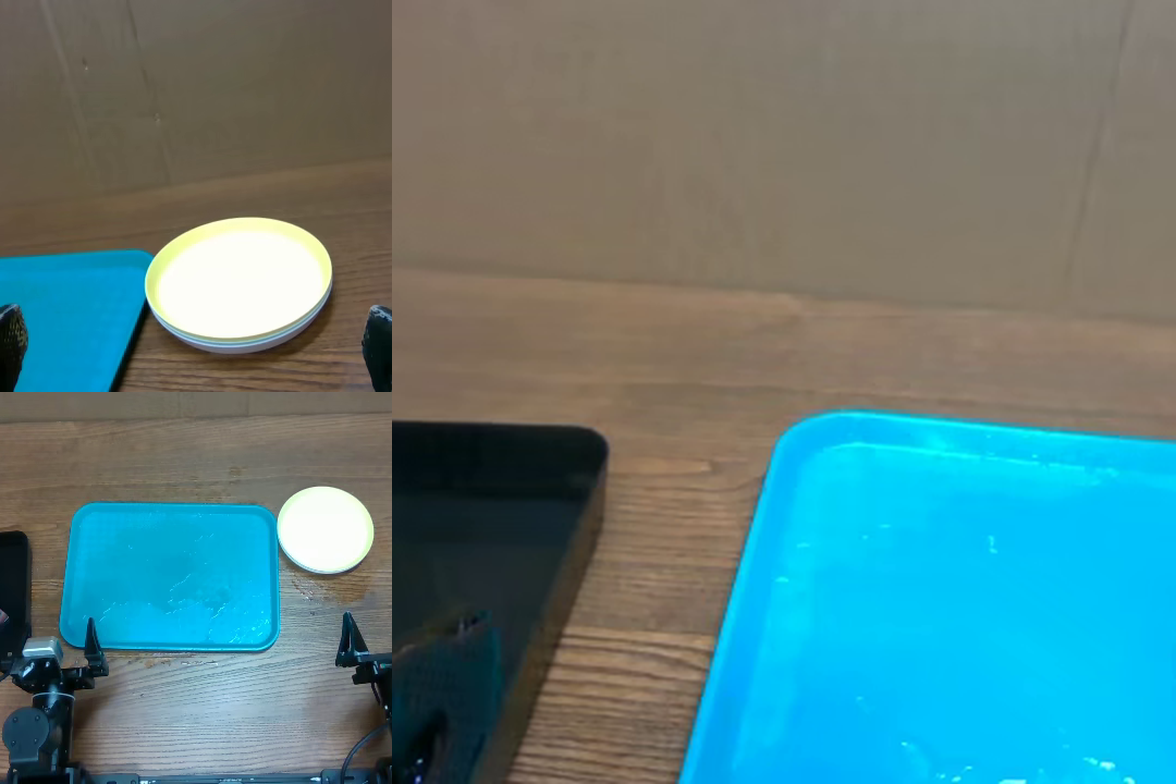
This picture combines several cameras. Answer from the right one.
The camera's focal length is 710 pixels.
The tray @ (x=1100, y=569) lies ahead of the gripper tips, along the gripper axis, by 202 millimeters.
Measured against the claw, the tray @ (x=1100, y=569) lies right.
